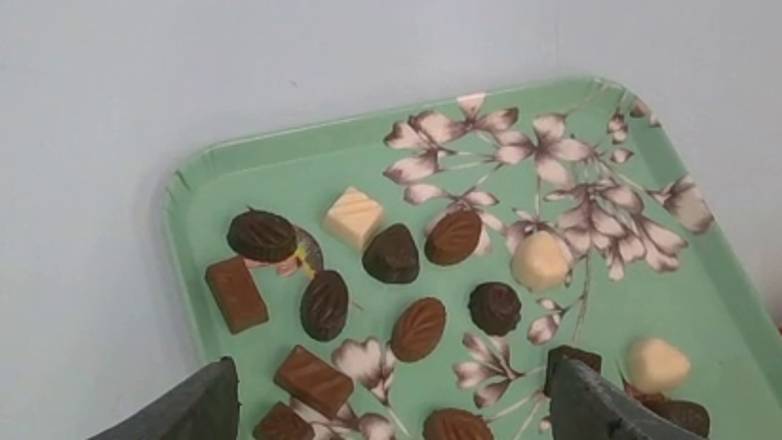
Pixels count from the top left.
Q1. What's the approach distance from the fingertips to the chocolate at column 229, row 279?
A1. 15.8 cm

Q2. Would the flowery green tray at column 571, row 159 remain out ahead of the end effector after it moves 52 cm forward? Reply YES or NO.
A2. NO

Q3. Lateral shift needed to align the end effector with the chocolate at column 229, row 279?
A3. 8.4 cm left

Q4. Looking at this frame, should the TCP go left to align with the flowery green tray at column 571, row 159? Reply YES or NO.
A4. NO

